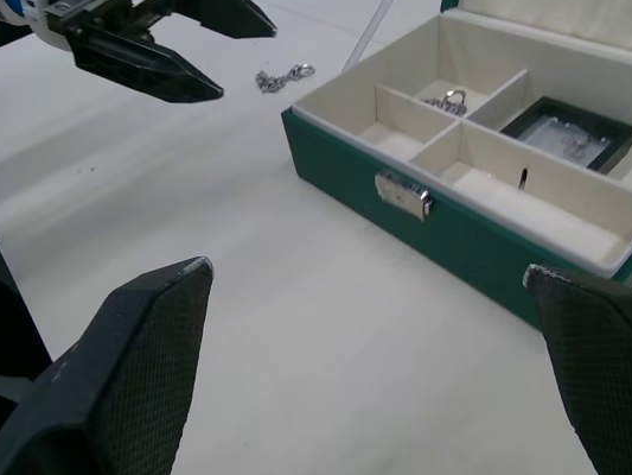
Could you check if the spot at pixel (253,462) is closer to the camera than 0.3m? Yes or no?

Yes.

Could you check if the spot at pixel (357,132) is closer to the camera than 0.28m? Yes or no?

No.

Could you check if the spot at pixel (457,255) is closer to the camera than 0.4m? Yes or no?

Yes.

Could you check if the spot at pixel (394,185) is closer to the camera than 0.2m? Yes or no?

No.

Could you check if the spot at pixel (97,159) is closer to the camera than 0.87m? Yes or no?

Yes.

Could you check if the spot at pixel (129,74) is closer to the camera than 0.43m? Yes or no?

Yes.

